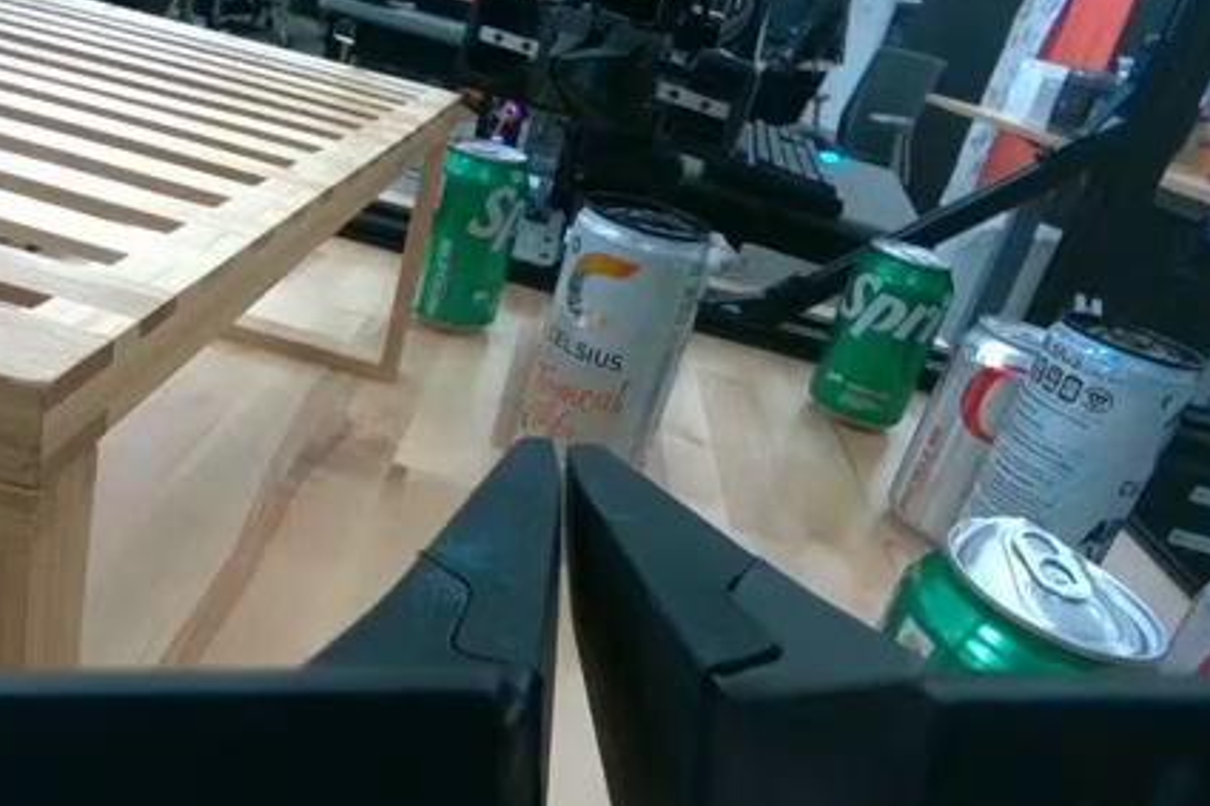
Set the gripper width for the green can @ 898,297: how wide is it?
=> 62 mm
From where this photo was taken, how far away is the green can @ 898,297?
=> 599 mm
In the real world, how long is the green can @ 898,297?
=> 124 mm
